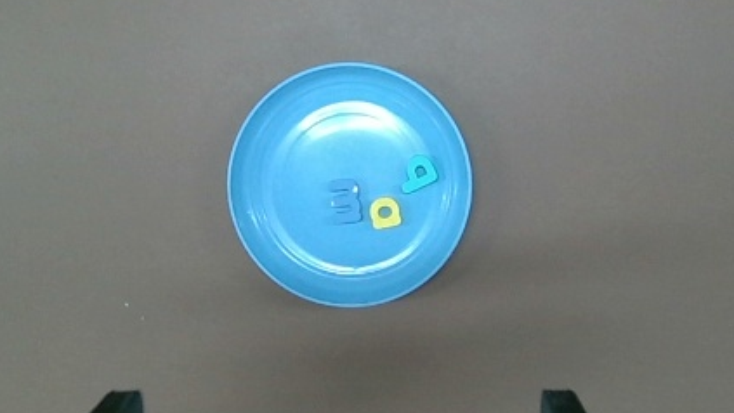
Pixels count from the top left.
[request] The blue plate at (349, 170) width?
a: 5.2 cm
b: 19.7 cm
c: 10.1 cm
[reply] b
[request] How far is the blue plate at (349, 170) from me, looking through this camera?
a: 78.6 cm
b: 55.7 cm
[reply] b
